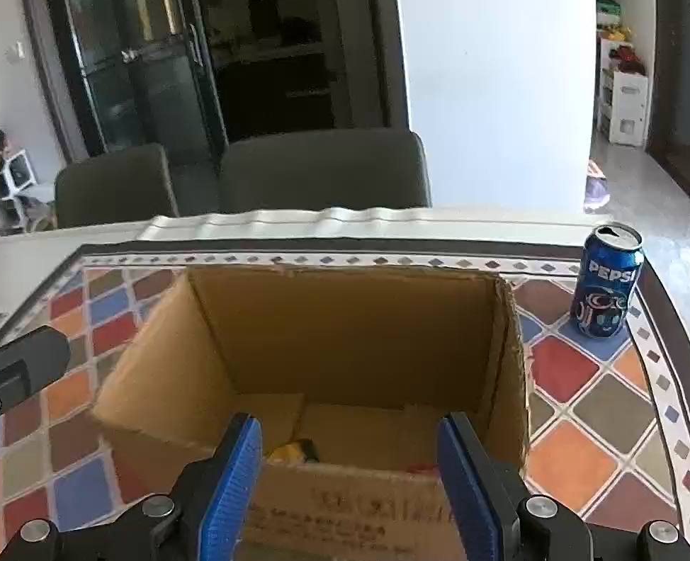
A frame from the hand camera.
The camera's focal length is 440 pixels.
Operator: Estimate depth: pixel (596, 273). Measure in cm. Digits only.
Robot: 36.3
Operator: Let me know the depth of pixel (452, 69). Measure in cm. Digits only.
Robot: 118.5
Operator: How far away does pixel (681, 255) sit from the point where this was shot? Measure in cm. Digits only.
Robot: 164.9
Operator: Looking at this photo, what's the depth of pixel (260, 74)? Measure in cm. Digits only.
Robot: 316.8
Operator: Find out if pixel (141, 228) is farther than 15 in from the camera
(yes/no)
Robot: yes
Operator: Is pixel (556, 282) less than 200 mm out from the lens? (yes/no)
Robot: no
